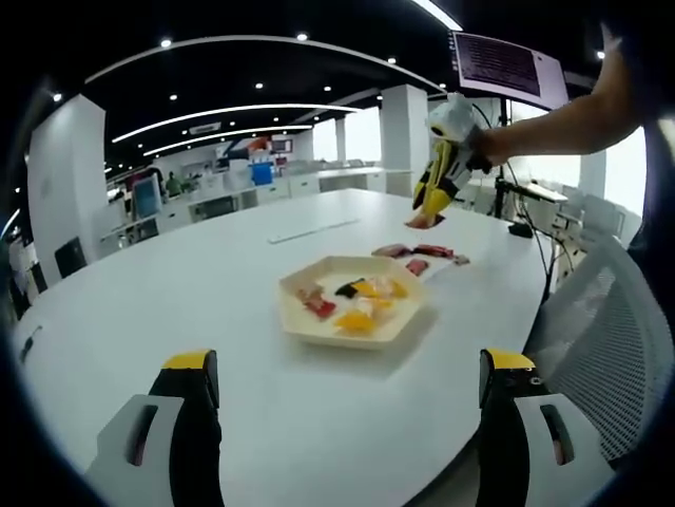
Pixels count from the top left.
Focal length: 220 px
pixel 316,165 camera range: 408 centimetres.
pixel 303,131 distance to camera: 591 centimetres.
camera distance pixel 273,91 minus pixel 309,432: 355 centimetres.
Distance (pixel 253,246, pixel 296,268): 20 centimetres.
d(pixel 316,165, pixel 233,223): 365 centimetres.
pixel 253,246 camera range: 57 centimetres.
distance camera to pixel 296,268: 44 centimetres.
